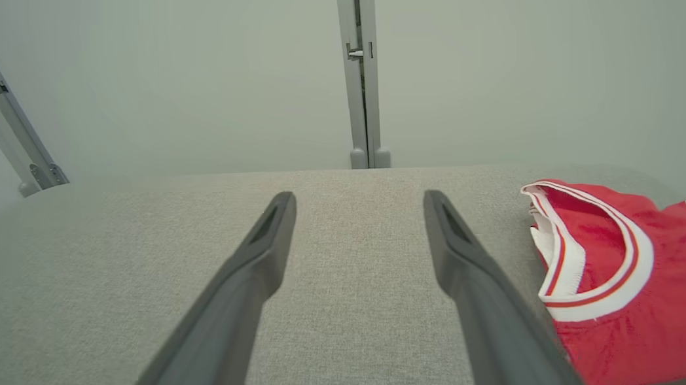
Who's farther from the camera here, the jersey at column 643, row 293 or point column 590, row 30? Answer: point column 590, row 30
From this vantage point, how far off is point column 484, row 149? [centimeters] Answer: roughly 79.5 centimeters
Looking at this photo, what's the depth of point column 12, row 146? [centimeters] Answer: roughly 88.0 centimeters
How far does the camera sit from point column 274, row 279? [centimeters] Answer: roughly 8.8 centimeters
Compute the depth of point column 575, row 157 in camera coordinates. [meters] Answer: roughly 0.768 meters
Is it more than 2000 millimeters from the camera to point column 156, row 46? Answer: no
